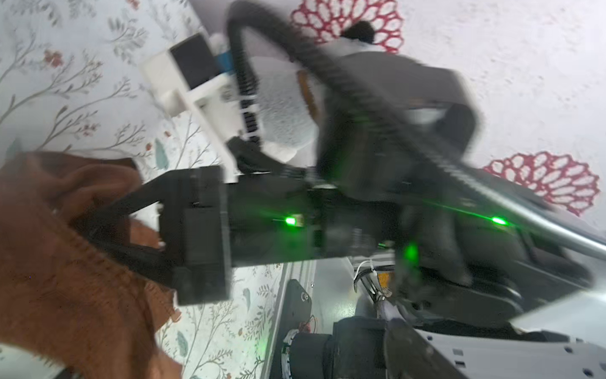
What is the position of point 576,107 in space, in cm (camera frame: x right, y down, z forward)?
(40.1, -11.6, 46.9)

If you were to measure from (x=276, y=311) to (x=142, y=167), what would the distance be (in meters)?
0.272

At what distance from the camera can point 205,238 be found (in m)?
0.150

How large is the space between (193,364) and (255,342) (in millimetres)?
101

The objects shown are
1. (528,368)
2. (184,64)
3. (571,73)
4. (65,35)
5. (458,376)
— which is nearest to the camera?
(458,376)

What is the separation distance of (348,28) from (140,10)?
25.9 centimetres

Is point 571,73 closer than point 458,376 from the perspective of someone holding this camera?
No

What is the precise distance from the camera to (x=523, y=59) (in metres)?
0.427

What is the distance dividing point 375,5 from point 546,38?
0.227 m

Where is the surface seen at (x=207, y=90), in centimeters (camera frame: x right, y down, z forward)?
(-5.8, -5.5, 16.1)

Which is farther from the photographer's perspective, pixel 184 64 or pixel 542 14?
pixel 542 14

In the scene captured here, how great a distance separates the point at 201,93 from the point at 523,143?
547 mm

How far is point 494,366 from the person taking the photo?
0.300 m

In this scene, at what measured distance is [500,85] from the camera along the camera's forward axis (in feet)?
1.489

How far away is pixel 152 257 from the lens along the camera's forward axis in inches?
6.42

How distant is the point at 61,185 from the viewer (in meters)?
0.166

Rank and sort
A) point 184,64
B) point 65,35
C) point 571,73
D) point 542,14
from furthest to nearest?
1. point 571,73
2. point 542,14
3. point 65,35
4. point 184,64

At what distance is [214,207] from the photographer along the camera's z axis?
151 mm

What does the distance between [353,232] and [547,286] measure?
9.9cm

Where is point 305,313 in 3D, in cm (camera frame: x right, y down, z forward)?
(0.0, 19.0, 48.6)

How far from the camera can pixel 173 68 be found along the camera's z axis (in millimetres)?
156

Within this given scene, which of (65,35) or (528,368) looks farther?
(528,368)

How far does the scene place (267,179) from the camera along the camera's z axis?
171 mm
